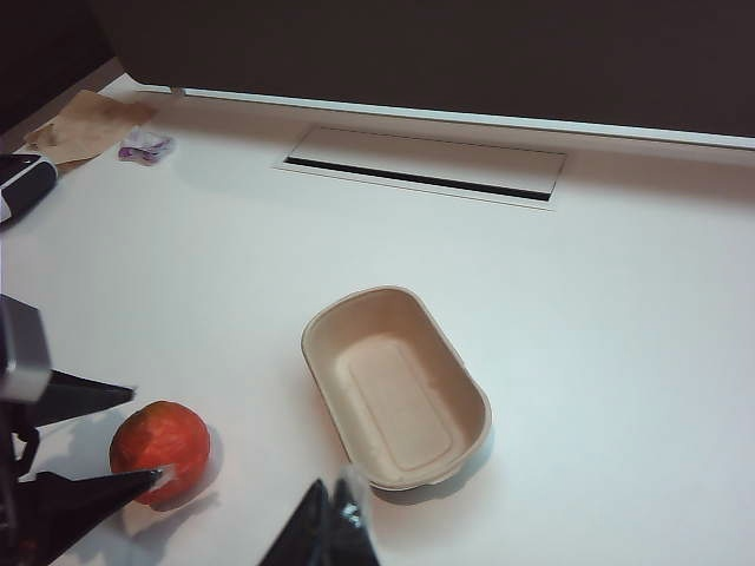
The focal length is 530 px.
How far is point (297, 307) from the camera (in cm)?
56.7
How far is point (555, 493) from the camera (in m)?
0.40
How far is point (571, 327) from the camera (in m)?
0.49
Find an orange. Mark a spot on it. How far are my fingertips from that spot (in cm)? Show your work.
Where the fingertips would meet: pixel (334, 489), depth: about 9.6 cm
Orange: pixel (163, 433), depth: about 40.7 cm
Ahead = object depth - fingertip depth = 40.7 - 9.6 = 31.1 cm
Right of the fingertips: about -15.8 cm
Down from the fingertips: about 7.8 cm
Total distance = sqrt(ahead^2 + right^2 + down^2) = sqrt(31.1^2 + (-15.8)^2 + 7.8^2) = 35.7 cm
